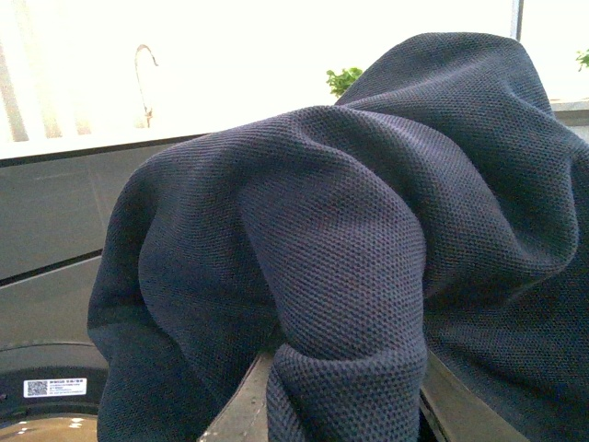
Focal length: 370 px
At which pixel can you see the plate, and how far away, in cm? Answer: plate not visible
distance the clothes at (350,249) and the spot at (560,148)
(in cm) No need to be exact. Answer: about 6 cm
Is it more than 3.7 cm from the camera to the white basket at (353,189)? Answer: white basket not visible
